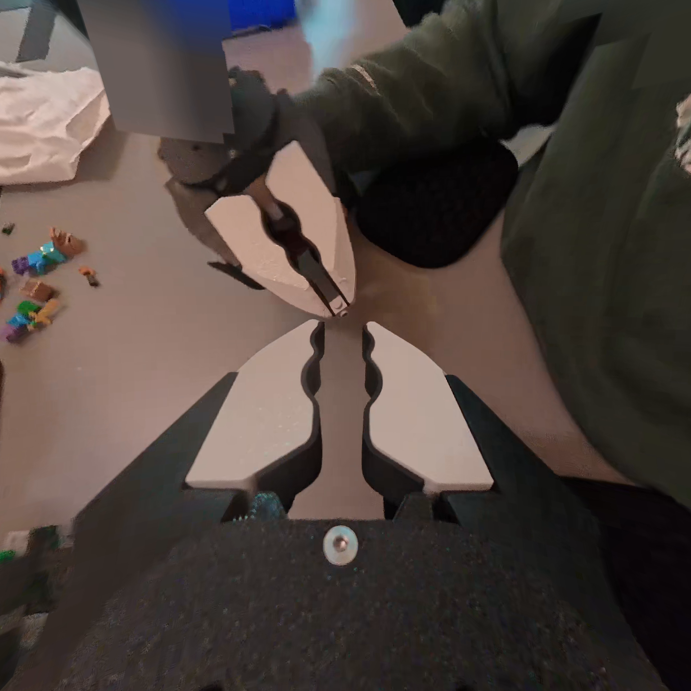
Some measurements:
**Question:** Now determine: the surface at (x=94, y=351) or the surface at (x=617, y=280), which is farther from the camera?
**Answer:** the surface at (x=94, y=351)

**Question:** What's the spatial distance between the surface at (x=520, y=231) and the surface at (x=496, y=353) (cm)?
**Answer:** approx. 10.6 cm

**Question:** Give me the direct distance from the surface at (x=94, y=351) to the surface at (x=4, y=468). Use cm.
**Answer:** approx. 11.5 cm

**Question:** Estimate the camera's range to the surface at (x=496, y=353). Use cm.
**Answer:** approx. 26.3 cm

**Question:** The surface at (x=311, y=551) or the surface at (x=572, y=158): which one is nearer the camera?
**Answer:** the surface at (x=311, y=551)

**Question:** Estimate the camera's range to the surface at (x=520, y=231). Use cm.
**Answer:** approx. 24.6 cm

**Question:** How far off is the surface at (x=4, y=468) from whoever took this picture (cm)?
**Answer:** approx. 24.7 cm

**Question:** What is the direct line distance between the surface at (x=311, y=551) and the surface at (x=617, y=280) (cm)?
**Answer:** approx. 25.8 cm

